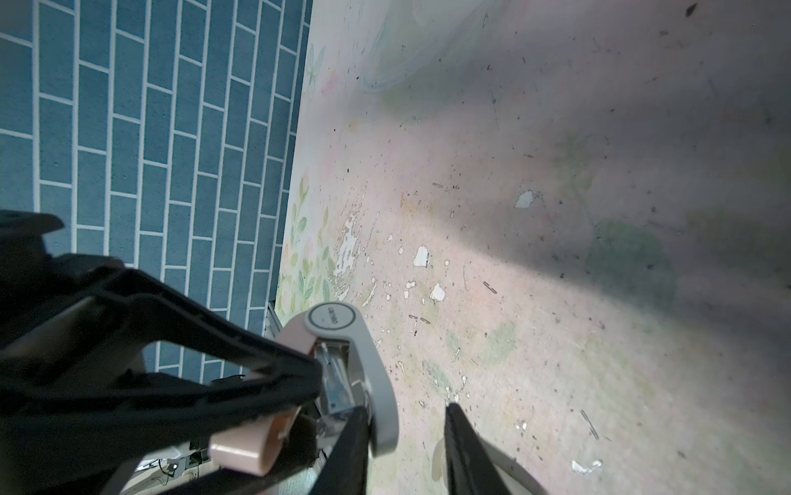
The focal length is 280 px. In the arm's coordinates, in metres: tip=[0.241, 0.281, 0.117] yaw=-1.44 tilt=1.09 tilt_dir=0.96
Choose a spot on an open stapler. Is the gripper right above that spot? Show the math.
Open stapler: pixel (332, 319)
Where the gripper would land: (551, 377)
Offset right in the image ≈ -0.043 m
Offset up in the image ≈ 0.030 m
Image right, in the arm's axes = (cos(yaw), sin(yaw)) = (cos(-1.44), sin(-1.44)) = (0.130, -0.991)
Image up, in the arm's axes = (-sin(yaw), cos(yaw)) = (0.991, 0.130)
Move = offset right * image right + offset up * image up = -0.043 * (0.130, -0.991) + 0.030 * (0.991, 0.130) = (0.024, 0.047) m
Target = tip + move = (0.241, 0.281) + (0.024, 0.047) = (0.265, 0.328) m
Length of the move = sqrt(0.024^2 + 0.047^2) = 0.053 m
Lined up (within 0.02 m)? 0.053 >= 0.02, so no
